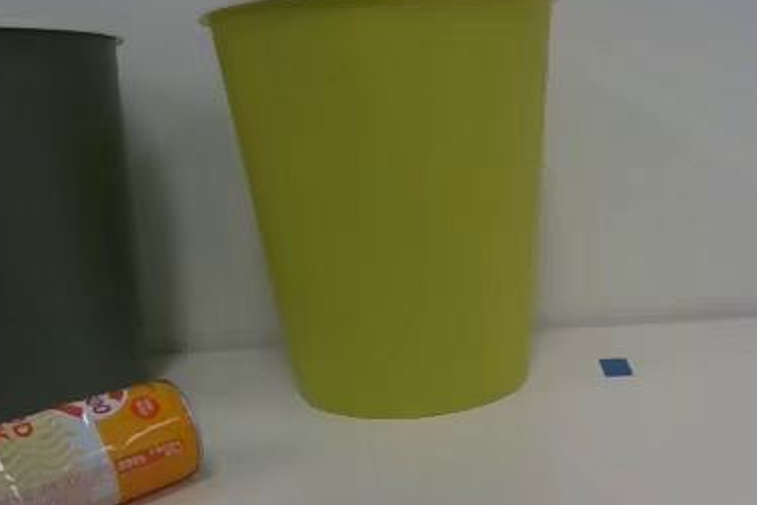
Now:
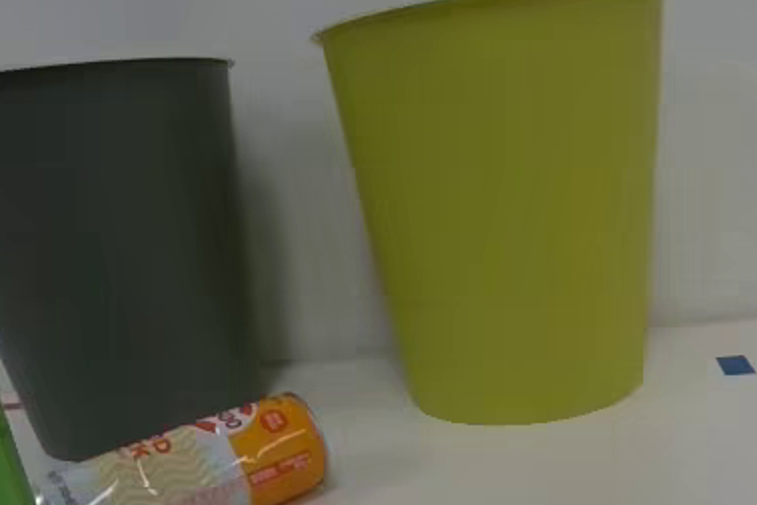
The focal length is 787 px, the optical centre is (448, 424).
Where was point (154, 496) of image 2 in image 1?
[10, 481]
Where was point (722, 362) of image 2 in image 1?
[603, 363]
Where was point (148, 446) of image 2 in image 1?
[8, 429]
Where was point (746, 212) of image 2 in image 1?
[632, 221]
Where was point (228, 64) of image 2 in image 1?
[116, 41]
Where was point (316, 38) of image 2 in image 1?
[204, 21]
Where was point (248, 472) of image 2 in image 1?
[116, 459]
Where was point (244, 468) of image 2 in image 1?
[111, 455]
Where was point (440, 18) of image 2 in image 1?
[327, 9]
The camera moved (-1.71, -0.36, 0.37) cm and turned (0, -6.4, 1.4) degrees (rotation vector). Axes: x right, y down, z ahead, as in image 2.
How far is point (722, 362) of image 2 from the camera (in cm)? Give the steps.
In image 1: (603, 363)
Lens distortion: small
With the camera's turn undone = (603, 363) rotated by (0, 6.4, -1.4) degrees = (695, 356)
Disparity in x = 695 − 722 = -27 px
Pixels from centre = 695 − 448 = 247 px
Depth = (focal length × move right − pixels from centre × move ahead) ÷ disparity = (787 × (-1.71) − 247 × 0.37) ÷ (-27) = (-1345.77 − 91.39) ÷ (-27) = -1437.16 ÷ (-27) = 53.2 cm
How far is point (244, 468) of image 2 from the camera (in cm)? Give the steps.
In image 1: (111, 455)
Lens distortion: small
With the camera's turn undone = (111, 455) rotated by (0, 6.4, -1.4) degrees = (211, 461)
Disparity in x = 211 − 244 = -33 px
Pixels from centre = 211 − 448 = -237 px
Depth = (focal length × move right − pixels from centre × move ahead) ÷ disparity = (787 × (-1.71) − (-237) × 0.37) ÷ (-33) = (-1345.77 − (-87.69)) ÷ (-33) = -1258.08 ÷ (-33) = 38.1 cm
